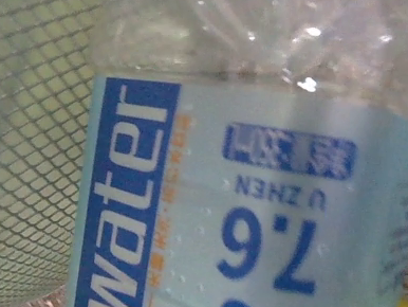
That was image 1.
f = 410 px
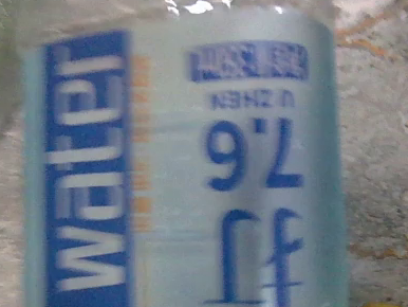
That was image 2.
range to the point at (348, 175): 10.3 cm
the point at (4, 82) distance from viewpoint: 12.2 cm
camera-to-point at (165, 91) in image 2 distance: 6.0 cm
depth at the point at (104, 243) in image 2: 6.0 cm
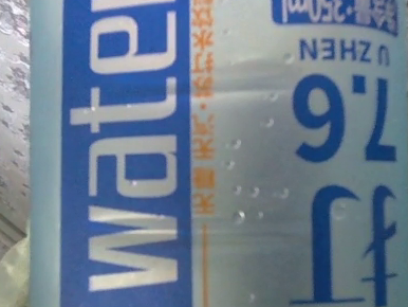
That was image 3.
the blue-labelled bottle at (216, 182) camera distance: 5.3 cm
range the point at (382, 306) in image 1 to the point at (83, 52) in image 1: 7.7 cm
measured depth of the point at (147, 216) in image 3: 5.3 cm
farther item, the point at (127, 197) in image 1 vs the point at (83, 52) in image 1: the point at (83, 52) in image 1
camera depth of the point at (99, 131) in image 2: 6.2 cm
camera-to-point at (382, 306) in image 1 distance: 6.1 cm
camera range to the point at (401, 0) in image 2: 10.3 cm
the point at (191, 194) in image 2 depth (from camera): 5.8 cm
